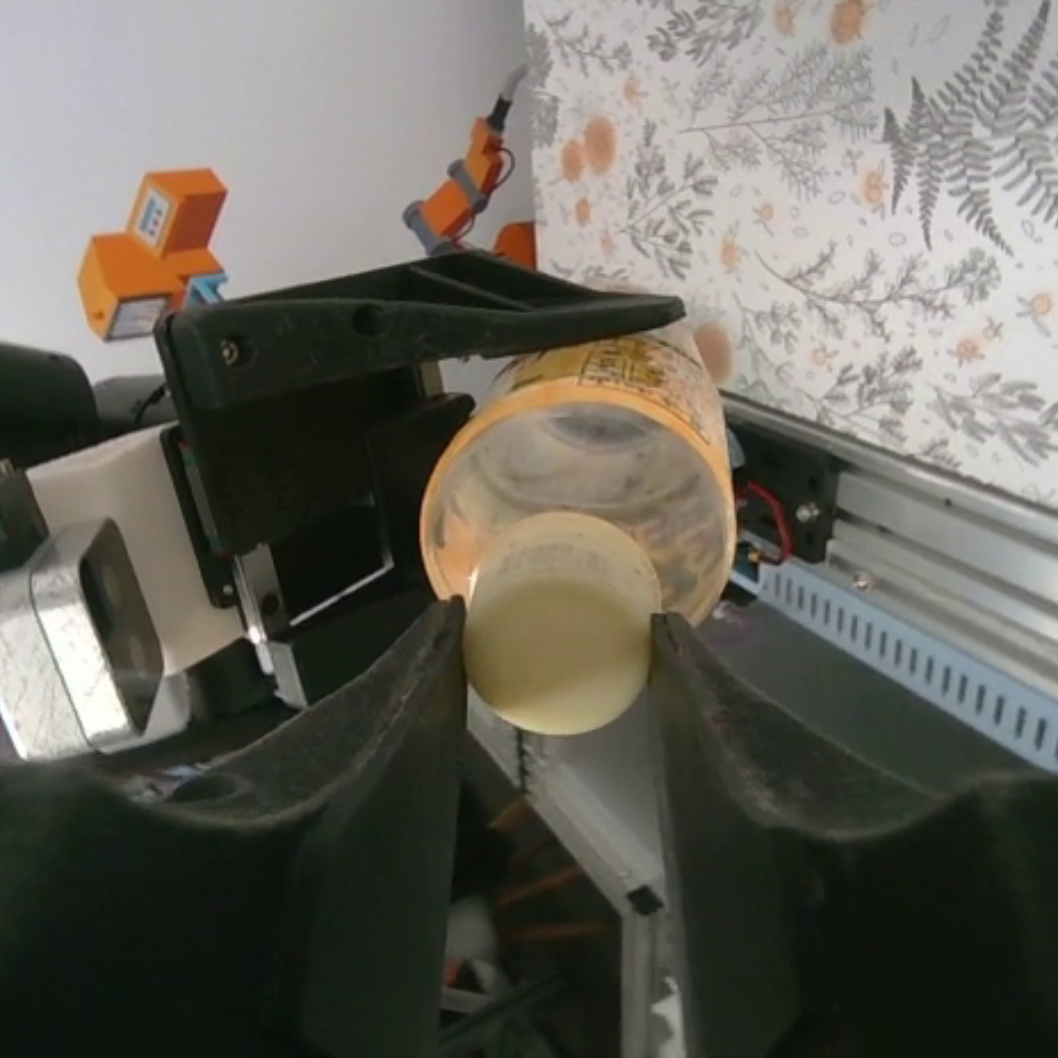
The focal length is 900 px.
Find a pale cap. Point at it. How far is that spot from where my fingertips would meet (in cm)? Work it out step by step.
Where the fingertips would meet: at (559, 622), depth ≈ 14.9 cm
Pale cap: at (562, 641), depth ≈ 13.5 cm
Forward = object depth − fingertip depth = 13.5 − 14.9 = -1.4 cm
Right of the fingertips ≈ 0.1 cm
Down from the fingertips ≈ 0.1 cm
Distance = √(forward² + right² + down²) = √((-1.4)² + 0.1² + 0.1²) = 1.4 cm
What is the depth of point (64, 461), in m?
0.207
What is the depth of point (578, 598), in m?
0.132
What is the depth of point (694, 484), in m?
0.173
